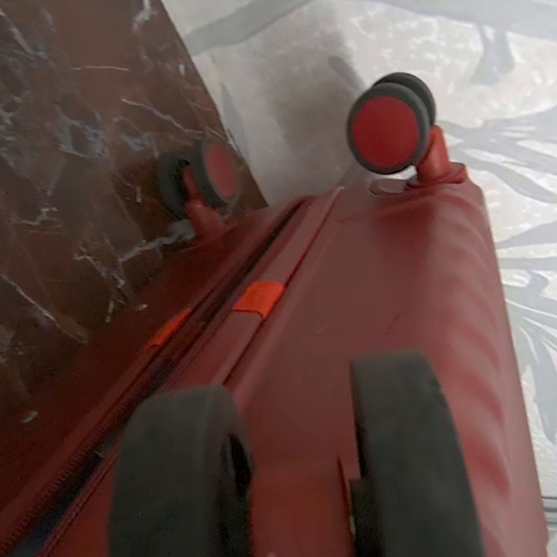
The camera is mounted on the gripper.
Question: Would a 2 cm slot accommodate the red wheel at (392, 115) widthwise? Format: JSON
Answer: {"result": false}

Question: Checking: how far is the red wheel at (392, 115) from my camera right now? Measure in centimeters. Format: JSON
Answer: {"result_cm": 31.6}

